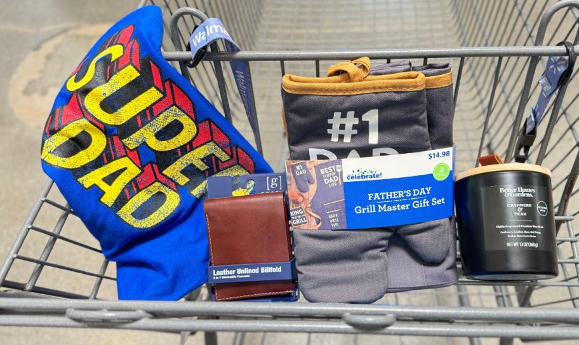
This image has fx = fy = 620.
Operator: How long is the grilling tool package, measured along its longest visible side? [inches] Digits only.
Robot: 10.6
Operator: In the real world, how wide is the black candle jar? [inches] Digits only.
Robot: 4.0
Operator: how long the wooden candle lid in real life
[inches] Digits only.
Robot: 3.9
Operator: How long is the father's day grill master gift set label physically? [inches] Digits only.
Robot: 7.1
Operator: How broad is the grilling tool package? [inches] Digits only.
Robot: 7.0
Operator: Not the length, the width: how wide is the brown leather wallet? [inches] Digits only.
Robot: 3.6
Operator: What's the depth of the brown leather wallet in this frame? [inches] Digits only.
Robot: 27.7
